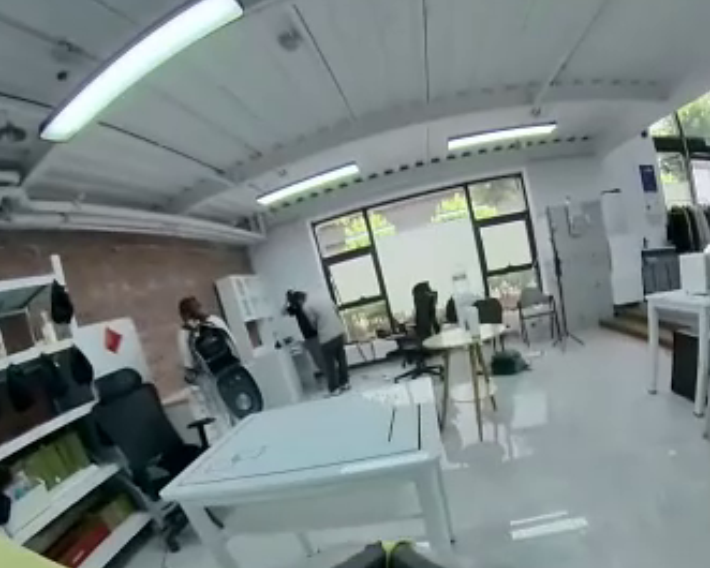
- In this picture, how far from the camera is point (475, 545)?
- 4.3 ft
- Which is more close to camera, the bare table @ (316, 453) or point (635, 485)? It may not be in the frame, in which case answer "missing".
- the bare table @ (316, 453)
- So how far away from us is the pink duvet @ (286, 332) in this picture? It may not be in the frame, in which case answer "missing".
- missing
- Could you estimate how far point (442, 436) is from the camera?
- 9.1 ft
